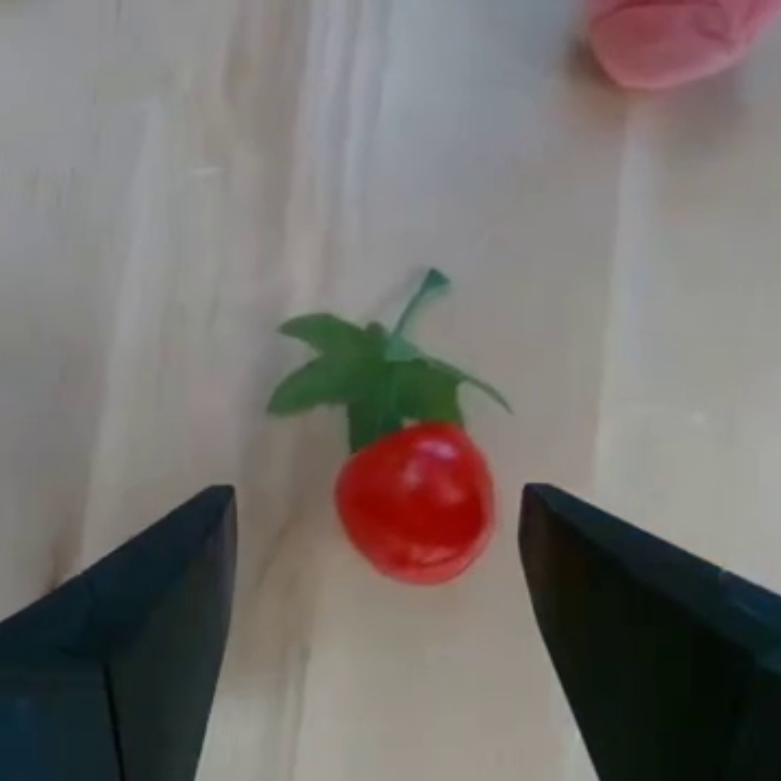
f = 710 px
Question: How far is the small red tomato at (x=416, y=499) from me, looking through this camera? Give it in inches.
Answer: 4.4 in

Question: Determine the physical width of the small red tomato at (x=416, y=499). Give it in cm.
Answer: 2.4 cm

